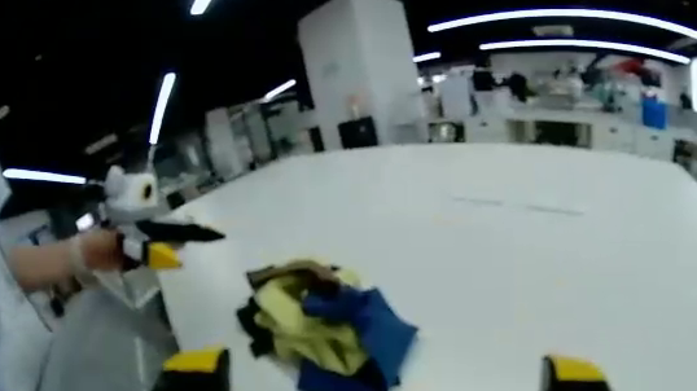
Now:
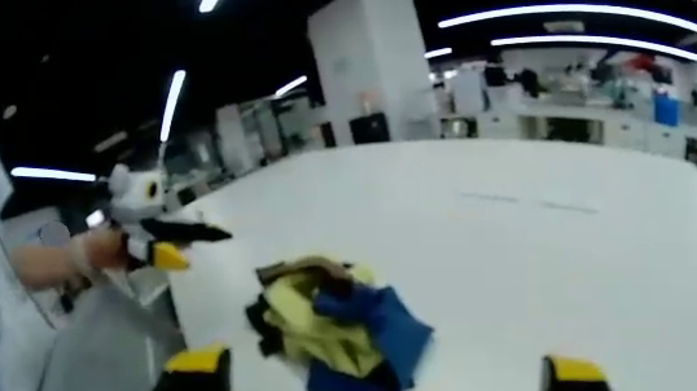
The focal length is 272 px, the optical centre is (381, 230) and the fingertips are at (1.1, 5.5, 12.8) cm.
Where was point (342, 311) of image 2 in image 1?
[330, 311]
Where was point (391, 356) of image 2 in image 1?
[377, 354]
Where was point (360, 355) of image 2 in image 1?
[348, 353]
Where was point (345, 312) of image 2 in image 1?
[332, 312]
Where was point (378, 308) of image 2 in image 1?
[364, 308]
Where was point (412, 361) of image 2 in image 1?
[398, 360]
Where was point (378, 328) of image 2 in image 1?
[365, 327]
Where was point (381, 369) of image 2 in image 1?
[367, 367]
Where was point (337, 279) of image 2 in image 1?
[324, 281]
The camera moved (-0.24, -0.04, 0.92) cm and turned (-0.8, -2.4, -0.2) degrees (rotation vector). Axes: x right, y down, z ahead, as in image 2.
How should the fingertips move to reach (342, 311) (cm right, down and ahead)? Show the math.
In image 1: (330, 311)
Lens distortion: small
Corrected for the turn = (330, 311) rotated by (0.8, 2.4, 0.2) degrees = (342, 306)
Parallax in y = 306 - 311 = -5 px, too small to triangulate
Estimated depth ≈ 21.7 cm
Right of the camera ≈ -3.2 cm
Down from the camera ≈ 6.7 cm
From the fingertips = (right, down, depth) - fingertips = (-3.2, 6.7, 21.7) - (1.1, 5.5, 12.8) = (-4.3, 1.2, 8.9) cm
Would closing now pinch that exact spot? no
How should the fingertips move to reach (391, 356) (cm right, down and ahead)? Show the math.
In image 1: (377, 354)
Lens distortion: small
Corrected for the turn = (377, 354) rotated by (0.8, 2.4, 0.2) degrees = (388, 349)
Parallax in y = 349 - 356 = -7 px, too small to triangulate
Estimated depth ≈ 20.2 cm
Right of the camera ≈ 0.9 cm
Down from the camera ≈ 10.2 cm
From the fingertips = (right, down, depth) - fingertips = (0.9, 10.2, 20.2) - (1.1, 5.5, 12.8) = (-0.2, 4.7, 7.4) cm
Would closing now pinch that exact spot? no
